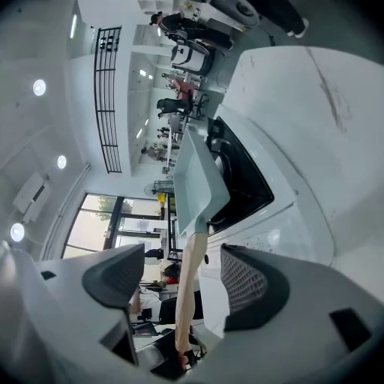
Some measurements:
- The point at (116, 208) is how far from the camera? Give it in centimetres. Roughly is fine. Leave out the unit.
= 433
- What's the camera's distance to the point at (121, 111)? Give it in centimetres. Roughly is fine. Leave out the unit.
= 308
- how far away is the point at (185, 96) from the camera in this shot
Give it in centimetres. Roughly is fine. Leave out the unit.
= 216
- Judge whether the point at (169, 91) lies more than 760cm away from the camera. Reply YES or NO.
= NO.
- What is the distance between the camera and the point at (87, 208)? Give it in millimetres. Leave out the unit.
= 3819
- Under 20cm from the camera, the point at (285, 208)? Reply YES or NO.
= YES.
